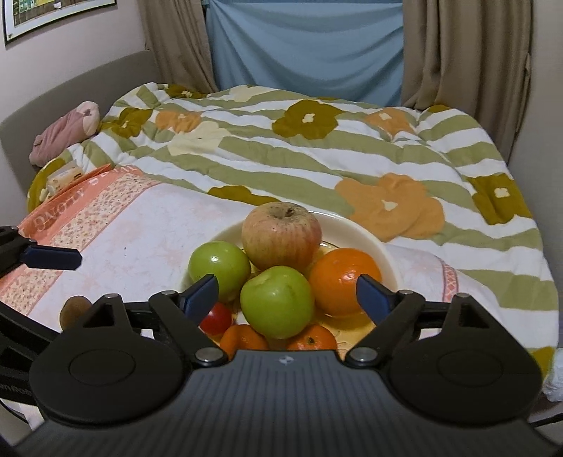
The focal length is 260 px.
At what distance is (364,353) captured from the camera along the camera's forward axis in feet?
0.182

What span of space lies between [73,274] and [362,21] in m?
1.466

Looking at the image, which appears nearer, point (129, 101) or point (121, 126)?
point (121, 126)

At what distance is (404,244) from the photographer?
51.7 cm

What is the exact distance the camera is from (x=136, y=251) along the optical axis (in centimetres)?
29.7

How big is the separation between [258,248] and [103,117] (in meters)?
1.409

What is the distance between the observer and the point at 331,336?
180 millimetres

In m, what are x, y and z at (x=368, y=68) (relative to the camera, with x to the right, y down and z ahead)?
(0.435, -0.780, 1.166)

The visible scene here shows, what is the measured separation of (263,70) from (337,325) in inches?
60.08

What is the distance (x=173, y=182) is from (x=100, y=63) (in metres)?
1.100

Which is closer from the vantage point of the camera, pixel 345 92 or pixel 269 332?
pixel 269 332

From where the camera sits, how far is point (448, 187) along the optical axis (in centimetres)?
58.4

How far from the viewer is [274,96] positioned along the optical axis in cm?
105.9

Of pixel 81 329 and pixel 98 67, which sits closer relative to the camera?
pixel 81 329

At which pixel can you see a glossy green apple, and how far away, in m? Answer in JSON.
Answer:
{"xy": [277, 301], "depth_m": 0.168}

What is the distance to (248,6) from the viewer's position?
3.718ft

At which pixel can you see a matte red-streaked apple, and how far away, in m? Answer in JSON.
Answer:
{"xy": [282, 235], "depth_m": 0.217}

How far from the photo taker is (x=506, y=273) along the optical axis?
14.68 inches

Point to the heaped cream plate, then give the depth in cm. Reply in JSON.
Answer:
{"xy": [382, 255], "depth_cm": 23.2}

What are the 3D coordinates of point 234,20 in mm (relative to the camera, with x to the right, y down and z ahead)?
(-303, -1167, 1215)
